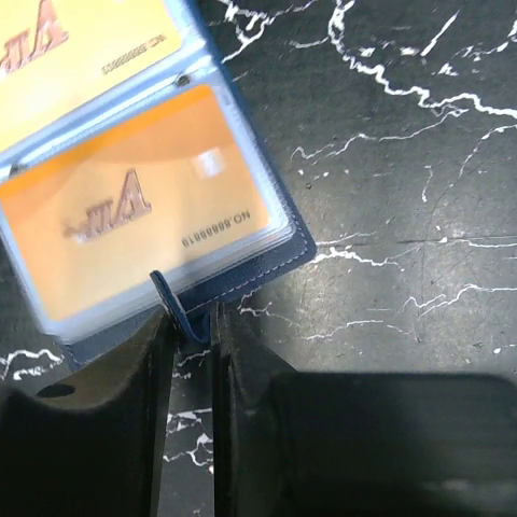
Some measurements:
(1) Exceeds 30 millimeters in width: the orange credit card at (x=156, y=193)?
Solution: Yes.
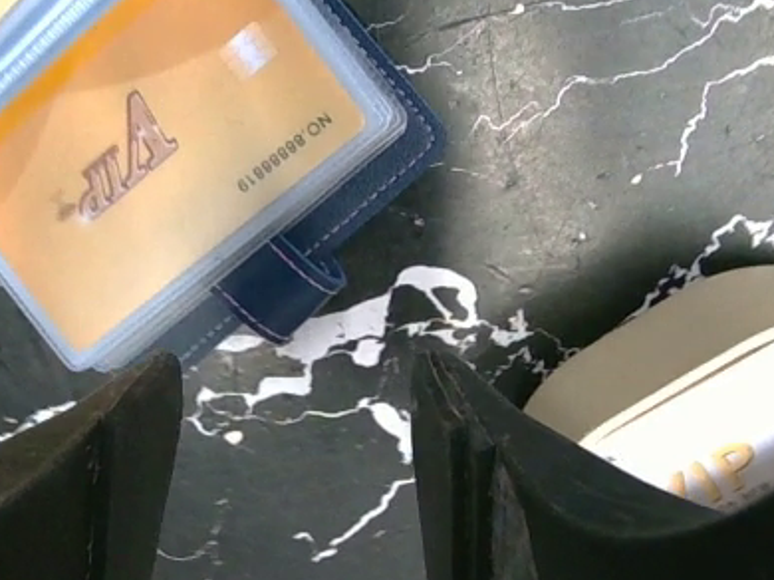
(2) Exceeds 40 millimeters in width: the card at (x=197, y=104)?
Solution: Yes.
